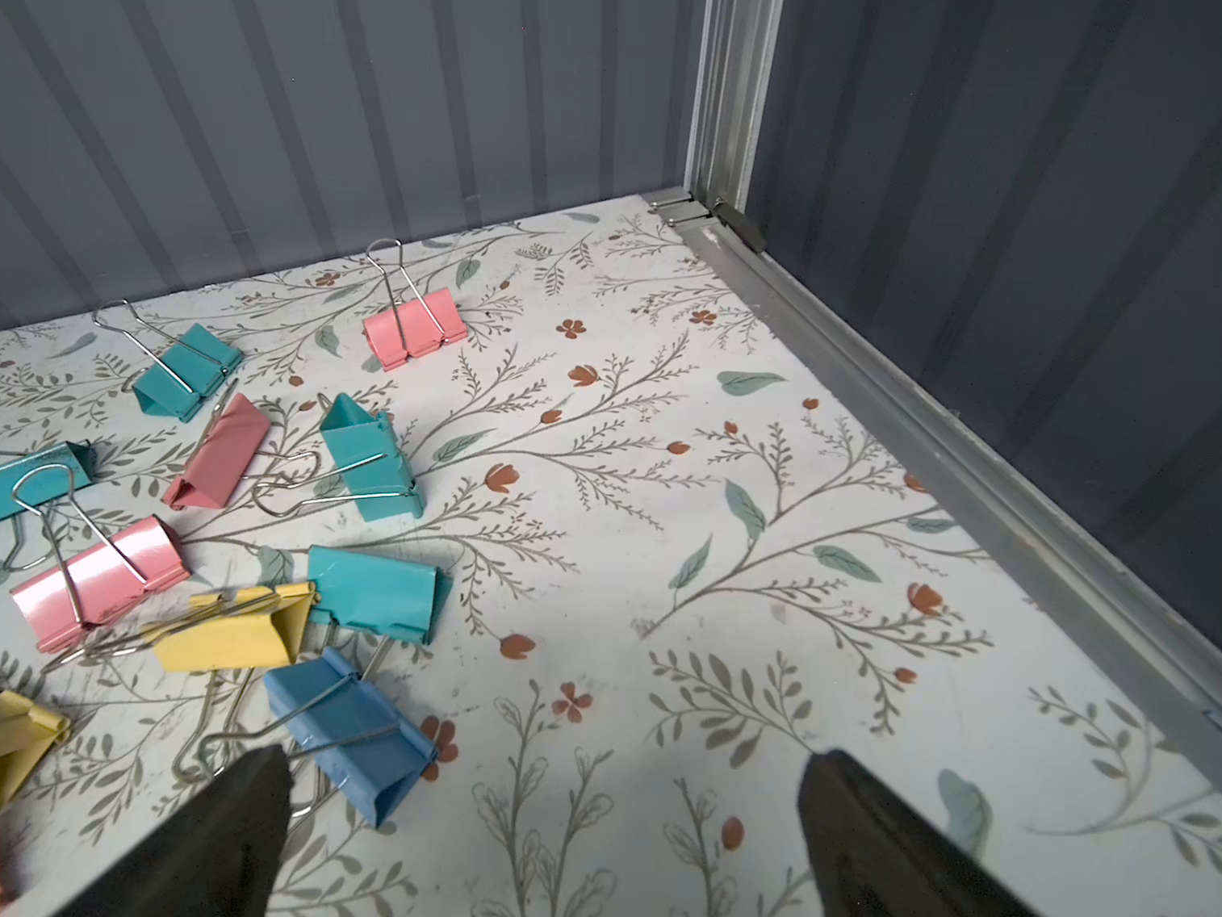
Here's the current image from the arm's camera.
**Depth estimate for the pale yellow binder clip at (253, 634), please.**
178 millimetres

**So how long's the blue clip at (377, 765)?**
53 millimetres

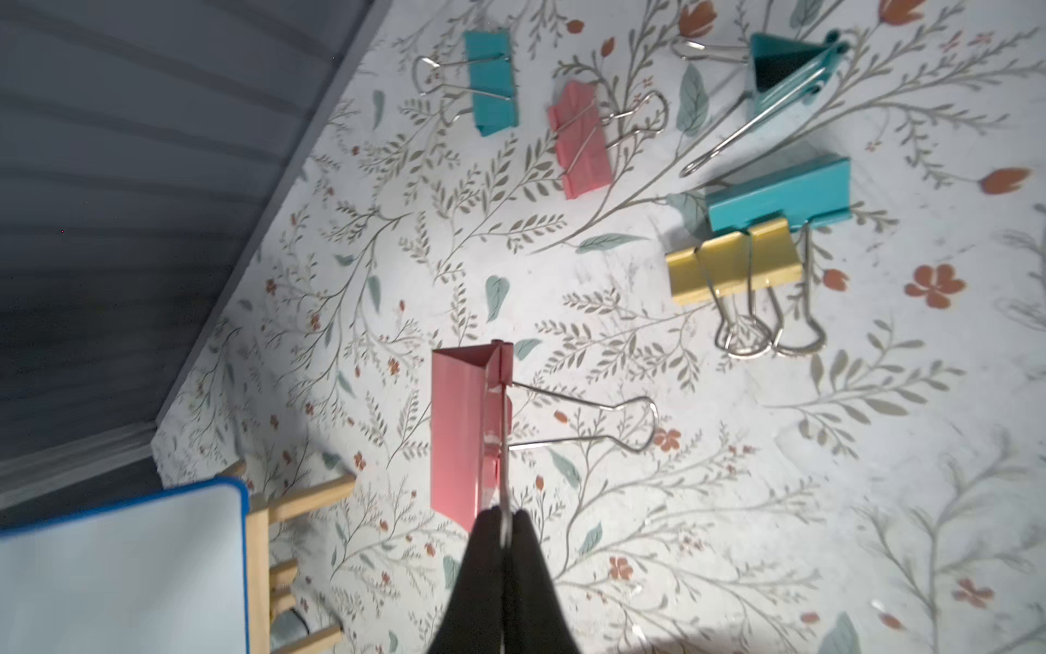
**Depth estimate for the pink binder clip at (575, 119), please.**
195 millimetres

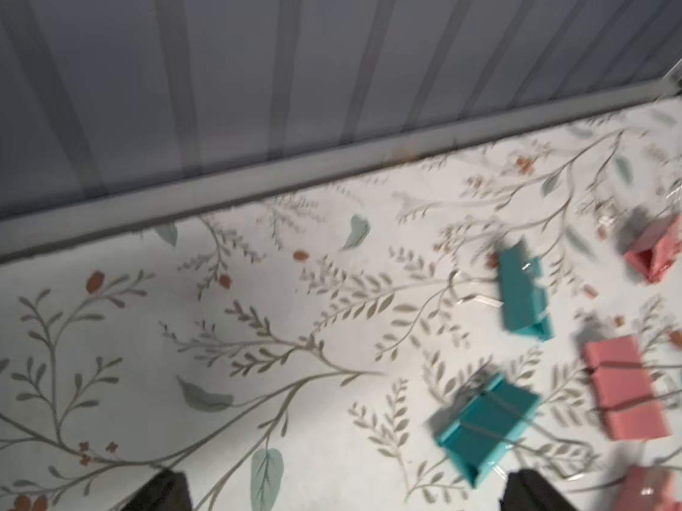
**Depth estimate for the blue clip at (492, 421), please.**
194 millimetres

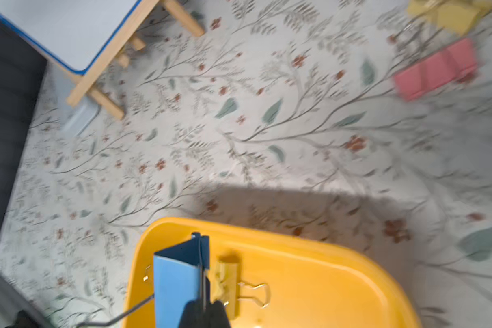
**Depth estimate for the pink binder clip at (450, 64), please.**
214 millimetres

